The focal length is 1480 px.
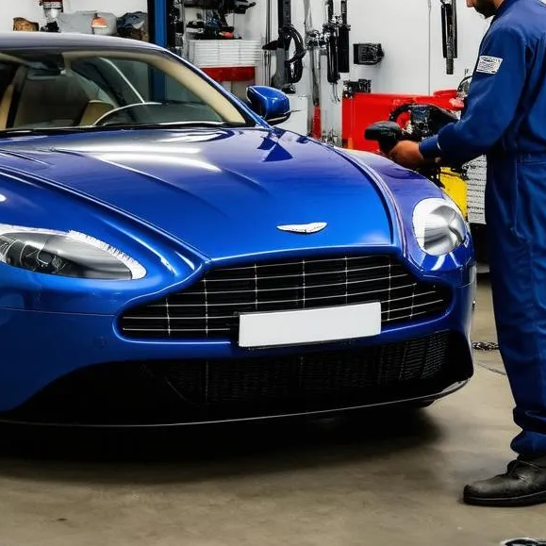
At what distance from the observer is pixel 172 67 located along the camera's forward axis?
588 centimetres

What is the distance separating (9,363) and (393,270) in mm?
1192

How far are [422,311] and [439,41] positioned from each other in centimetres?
839

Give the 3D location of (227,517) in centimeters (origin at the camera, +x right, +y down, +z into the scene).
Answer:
(-13, 68, 412)

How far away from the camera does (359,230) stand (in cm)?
449

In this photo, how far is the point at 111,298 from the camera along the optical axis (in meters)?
4.17

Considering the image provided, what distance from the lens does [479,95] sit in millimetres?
4215

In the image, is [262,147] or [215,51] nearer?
[262,147]

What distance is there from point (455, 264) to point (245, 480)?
0.95 metres

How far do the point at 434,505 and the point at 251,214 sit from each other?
1.01 meters

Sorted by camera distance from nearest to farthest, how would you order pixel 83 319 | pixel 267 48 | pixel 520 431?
pixel 83 319
pixel 520 431
pixel 267 48

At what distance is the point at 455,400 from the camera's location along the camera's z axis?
17.9 ft

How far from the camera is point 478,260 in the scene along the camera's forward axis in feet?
29.0

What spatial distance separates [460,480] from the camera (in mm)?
4476

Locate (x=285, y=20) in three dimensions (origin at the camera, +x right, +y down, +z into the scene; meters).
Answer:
(0.10, -2.05, 12.05)

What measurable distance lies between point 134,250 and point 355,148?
7240 millimetres

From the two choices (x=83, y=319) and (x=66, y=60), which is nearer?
(x=83, y=319)

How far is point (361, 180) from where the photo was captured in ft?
15.7

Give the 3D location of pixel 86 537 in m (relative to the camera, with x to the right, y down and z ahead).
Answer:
(-0.50, 0.71, 3.94)

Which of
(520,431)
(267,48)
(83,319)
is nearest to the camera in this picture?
(83,319)

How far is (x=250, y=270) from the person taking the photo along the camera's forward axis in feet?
14.1

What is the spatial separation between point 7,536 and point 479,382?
2.37 meters
